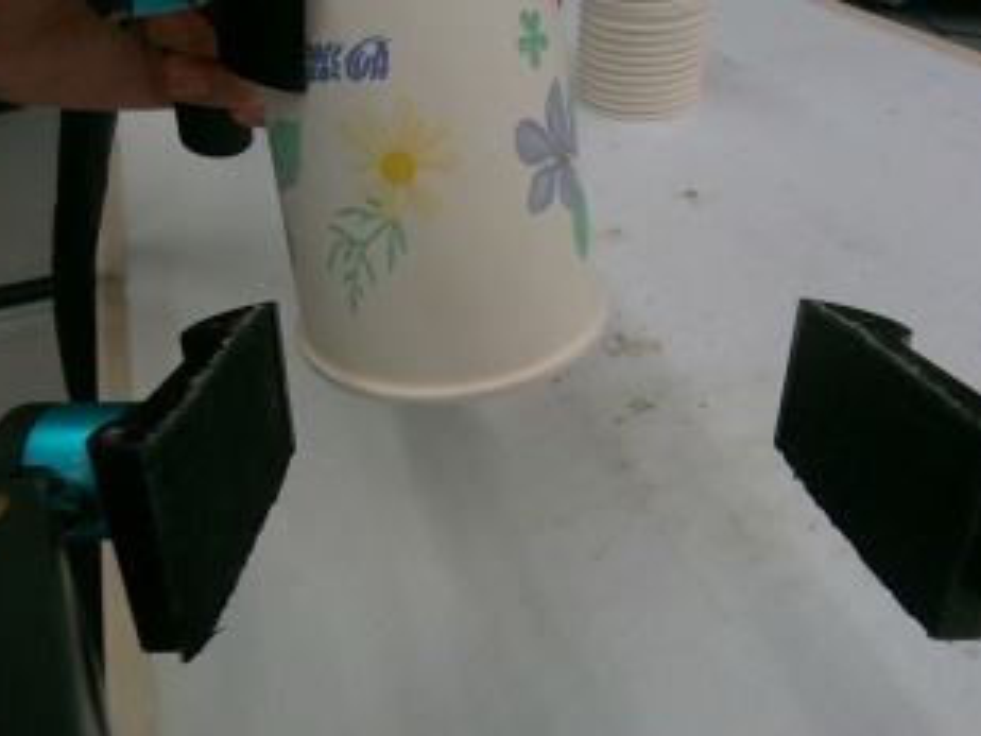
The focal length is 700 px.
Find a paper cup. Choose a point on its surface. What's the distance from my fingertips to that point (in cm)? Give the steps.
Where the fingertips would meet: pixel (535, 421), depth ≈ 11.2 cm
Paper cup: pixel (422, 141), depth ≈ 11.3 cm
Forward = object depth - fingertip depth = 11.3 - 11.2 = 0.1 cm
Right of the fingertips ≈ -1.8 cm
Down from the fingertips ≈ -4.6 cm
Total distance = √(forward² + right² + down²) = √(0.1² + (-1.8)² + (-4.6)²) = 4.9 cm
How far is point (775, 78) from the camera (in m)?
0.425
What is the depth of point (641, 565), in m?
0.192
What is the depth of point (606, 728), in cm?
16.3
